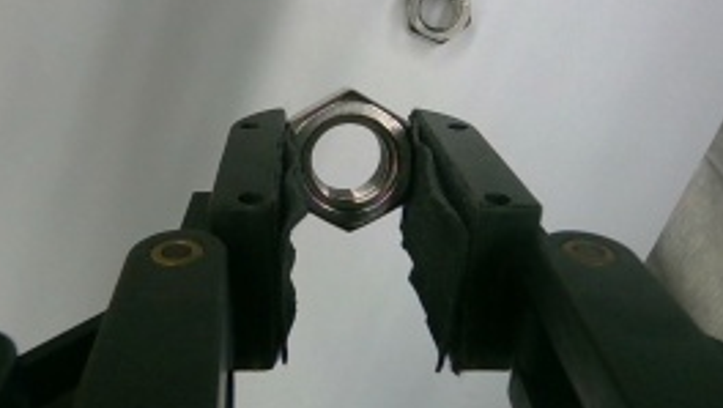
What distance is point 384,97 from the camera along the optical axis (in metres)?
0.222

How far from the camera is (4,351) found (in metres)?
0.060

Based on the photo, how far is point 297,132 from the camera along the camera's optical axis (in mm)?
114

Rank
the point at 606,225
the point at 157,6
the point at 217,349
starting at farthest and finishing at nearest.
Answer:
1. the point at 606,225
2. the point at 157,6
3. the point at 217,349

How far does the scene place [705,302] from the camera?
239 millimetres

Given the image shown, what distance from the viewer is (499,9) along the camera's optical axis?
21.6 cm

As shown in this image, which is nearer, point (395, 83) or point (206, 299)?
point (206, 299)

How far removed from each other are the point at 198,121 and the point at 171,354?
0.174 metres

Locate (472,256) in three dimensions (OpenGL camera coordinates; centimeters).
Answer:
(1.5, -0.7, -8.4)

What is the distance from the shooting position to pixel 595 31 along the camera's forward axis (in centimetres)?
21.8

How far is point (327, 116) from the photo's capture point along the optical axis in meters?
0.114

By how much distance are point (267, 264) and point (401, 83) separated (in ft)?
0.487

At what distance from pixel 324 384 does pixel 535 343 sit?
0.584 feet

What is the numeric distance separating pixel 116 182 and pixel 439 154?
0.166m

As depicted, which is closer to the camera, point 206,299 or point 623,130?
point 206,299

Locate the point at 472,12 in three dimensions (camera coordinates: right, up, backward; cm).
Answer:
(3.9, 6.9, -21.6)

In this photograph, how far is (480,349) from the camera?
0.091 meters
